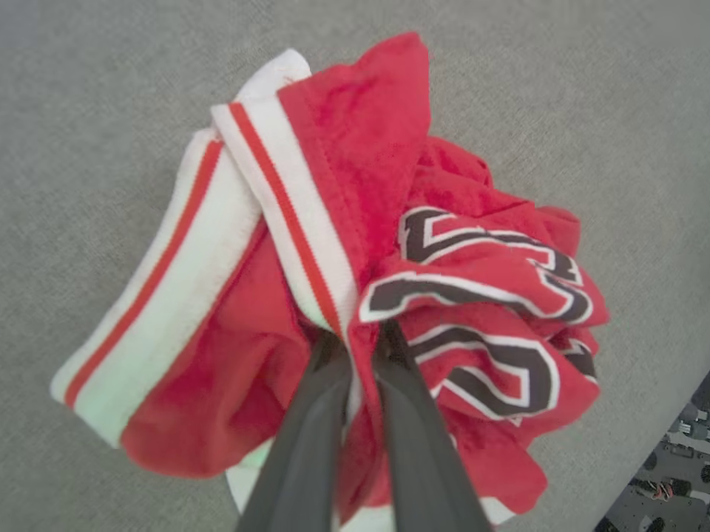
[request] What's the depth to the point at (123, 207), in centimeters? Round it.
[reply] I'd estimate 16 centimeters.
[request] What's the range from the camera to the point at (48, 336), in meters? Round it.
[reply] The point at (48, 336) sits about 0.15 meters away.
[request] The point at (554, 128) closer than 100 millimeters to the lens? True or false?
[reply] False
